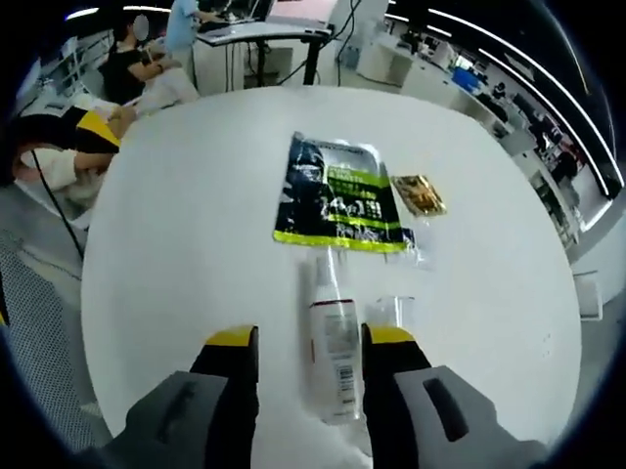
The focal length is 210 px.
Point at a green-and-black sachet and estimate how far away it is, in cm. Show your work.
Position in the image: (335, 191)
Edge pixels: (284, 186), (396, 206)
Size in pixels = sqrt((396 - 284)**2 + (206 - 186)**2) = 114 px
Actual size ~ 11.8 cm
Distance = focal length * actual size / size in pixels = 210 * 11.8 / 114 = 21.7 cm
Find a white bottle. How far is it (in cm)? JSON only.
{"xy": [334, 357], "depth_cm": 10.8}
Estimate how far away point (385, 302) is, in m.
0.158
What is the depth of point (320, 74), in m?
1.562
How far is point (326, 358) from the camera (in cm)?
10.9
